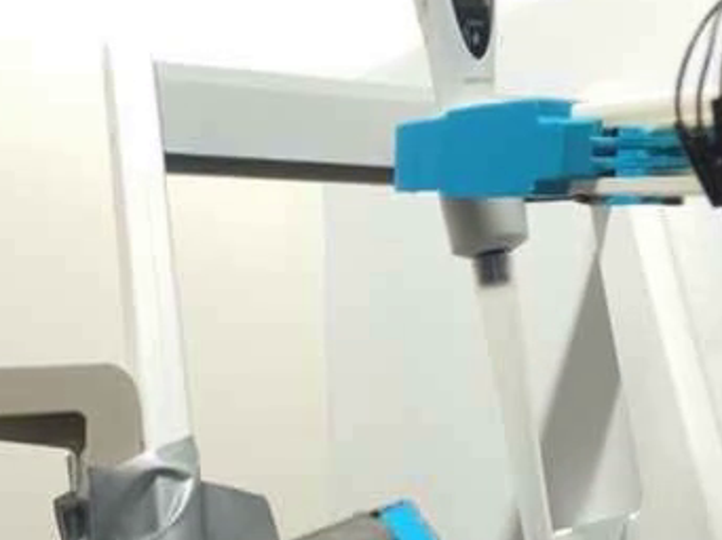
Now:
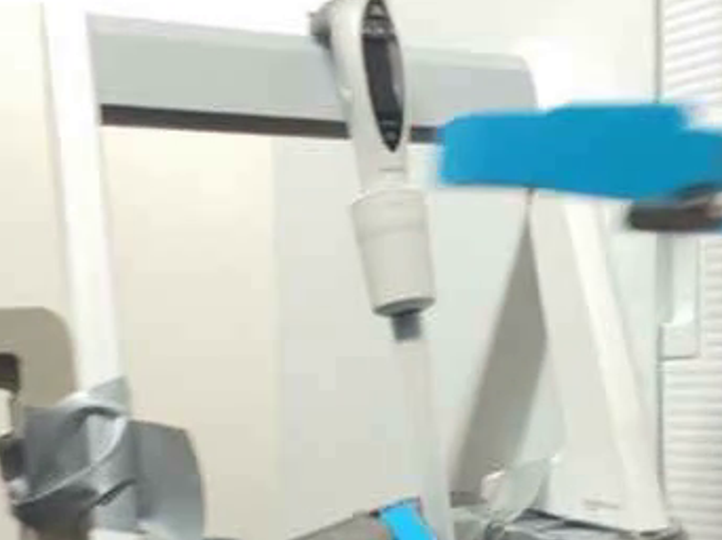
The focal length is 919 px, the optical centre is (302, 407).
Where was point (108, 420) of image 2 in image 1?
[177, 482]
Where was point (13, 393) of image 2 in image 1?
[77, 452]
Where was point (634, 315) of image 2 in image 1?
[716, 368]
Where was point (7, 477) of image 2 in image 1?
out of view
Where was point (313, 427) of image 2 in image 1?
[365, 476]
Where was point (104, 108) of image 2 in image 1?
[170, 157]
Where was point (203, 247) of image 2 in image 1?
[246, 289]
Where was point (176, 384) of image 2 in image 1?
[218, 427]
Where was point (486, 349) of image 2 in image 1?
[552, 399]
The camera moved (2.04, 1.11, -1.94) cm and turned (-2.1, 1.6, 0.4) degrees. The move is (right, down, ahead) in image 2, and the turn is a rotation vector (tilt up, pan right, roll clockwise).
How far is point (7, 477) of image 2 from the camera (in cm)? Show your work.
In image 1: out of view, so can't triangulate
Depth ≈ 40.0 cm
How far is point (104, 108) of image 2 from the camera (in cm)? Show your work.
In image 1: (170, 157)
Lens distortion: small
With the camera's turn undone = (170, 157) rotated by (2.1, -1.6, -0.4) degrees = (140, 120)
Parallax in x = 140 − 104 = 36 px
Pixels from centre = 140 − 302 = -162 px
Depth = (focal length × move right − pixels from centre × move ahead) ÷ parallax = (919 × 2.04 − (-162) × (-1.94)) ÷ 36 = (1874.76 − 314.28) ÷ 36 = 1560.48 ÷ 36 = 43.3 cm
